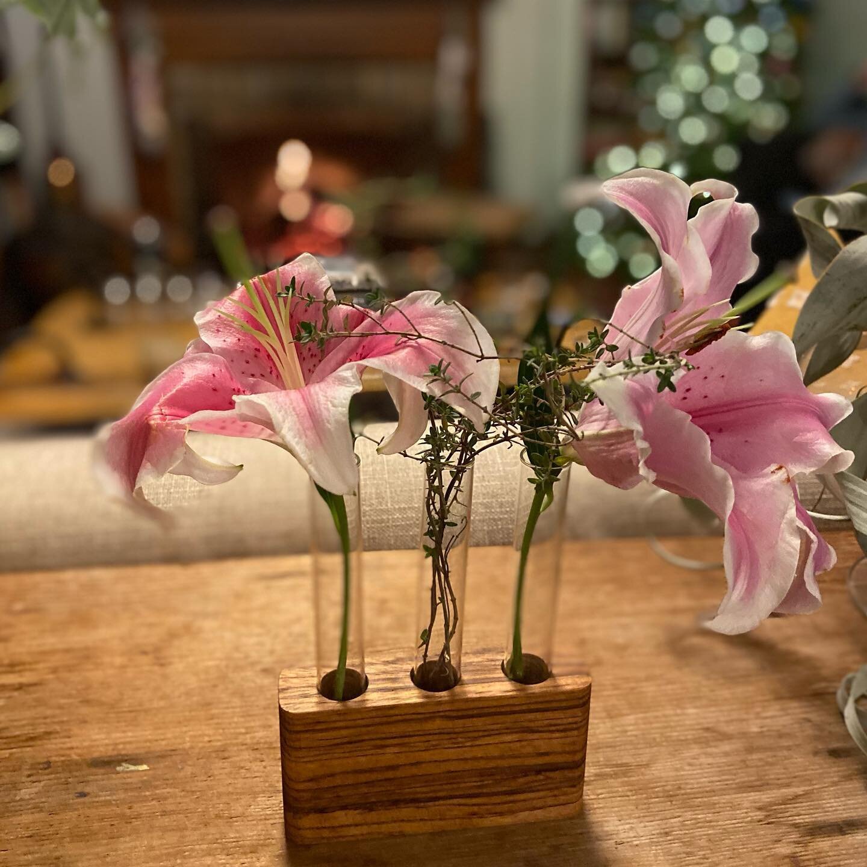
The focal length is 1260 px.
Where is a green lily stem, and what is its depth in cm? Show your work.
Location: (346, 547)
Endpoints: (337, 495), (342, 699)
Size in pixels = sqrt((342 - 337)^2 + (699 - 495)^2) = 204 px
Real size: about 8.9 cm
Distance from the camera = focal length * real size / size in pixels = 1260 * 8.9 / 204 = 55.0 cm
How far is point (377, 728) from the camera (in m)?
0.55
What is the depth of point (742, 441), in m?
0.50
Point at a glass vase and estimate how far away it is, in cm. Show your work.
Location: (443, 578)
Endpoints: (435, 691), (450, 469)
Size in pixels = sqrt((450 - 435)^2 + (691 - 469)^2) = 223 px
Real size: about 9.9 cm
Distance from the camera = focal length * real size / size in pixels = 1260 * 9.9 / 223 = 55.9 cm
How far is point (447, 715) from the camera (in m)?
0.55
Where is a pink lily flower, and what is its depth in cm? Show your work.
Location: (716, 406)
Endpoints: (646, 173), (775, 610)
Size in pixels = sqrt((775 - 646)^2 + (610 - 173)^2) = 456 px
Real size: about 17.8 cm
Distance from the camera = focal length * real size / size in pixels = 1260 * 17.8 / 456 = 49.2 cm
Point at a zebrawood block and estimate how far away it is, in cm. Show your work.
Location: (430, 752)
Endpoints: (285, 766), (586, 740)
Size in pixels = sqrt((586 - 285)^2 + (766 - 740)^2) = 302 px
Real size: about 13.4 cm
Distance from the camera = focal length * real size / size in pixels = 1260 * 13.4 / 302 = 55.9 cm
